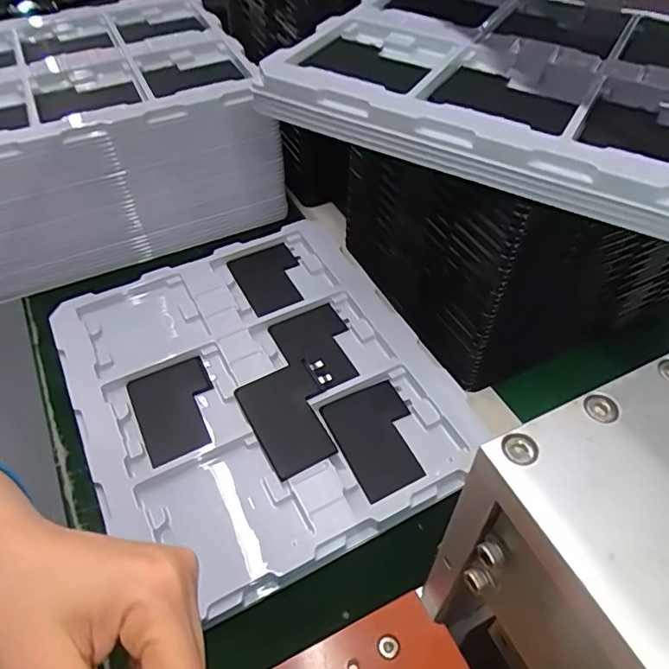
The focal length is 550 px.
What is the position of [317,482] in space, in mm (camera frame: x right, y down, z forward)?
(-12, 106, 391)

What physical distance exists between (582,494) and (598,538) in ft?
0.036

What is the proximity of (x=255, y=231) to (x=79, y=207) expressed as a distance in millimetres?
172

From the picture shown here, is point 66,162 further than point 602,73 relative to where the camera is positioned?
Yes

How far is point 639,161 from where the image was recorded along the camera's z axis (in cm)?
30.0

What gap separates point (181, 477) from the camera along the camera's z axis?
1.320ft

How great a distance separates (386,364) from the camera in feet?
1.501

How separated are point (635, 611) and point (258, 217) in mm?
523

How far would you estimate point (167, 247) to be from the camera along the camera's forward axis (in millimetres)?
566

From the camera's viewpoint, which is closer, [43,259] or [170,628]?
[170,628]

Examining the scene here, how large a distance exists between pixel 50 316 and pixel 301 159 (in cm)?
29.4

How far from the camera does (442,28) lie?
1.409 feet

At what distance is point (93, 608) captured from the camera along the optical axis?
192 millimetres

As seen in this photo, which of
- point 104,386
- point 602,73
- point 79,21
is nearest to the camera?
point 602,73

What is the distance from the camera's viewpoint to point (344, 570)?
372 mm

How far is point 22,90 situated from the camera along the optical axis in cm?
51.1

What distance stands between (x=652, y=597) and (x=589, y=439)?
4.1cm

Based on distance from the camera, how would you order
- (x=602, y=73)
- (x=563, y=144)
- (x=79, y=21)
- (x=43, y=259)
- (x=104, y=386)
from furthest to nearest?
(x=79, y=21) > (x=43, y=259) > (x=104, y=386) > (x=602, y=73) > (x=563, y=144)

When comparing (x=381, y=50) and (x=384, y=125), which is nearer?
(x=384, y=125)

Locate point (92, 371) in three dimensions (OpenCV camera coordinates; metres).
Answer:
(-0.202, 0.031, 0.458)

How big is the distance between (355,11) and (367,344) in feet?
0.919

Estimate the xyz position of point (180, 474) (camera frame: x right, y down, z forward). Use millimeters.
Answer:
(-114, 103, 404)

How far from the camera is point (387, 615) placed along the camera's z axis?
0.246 m
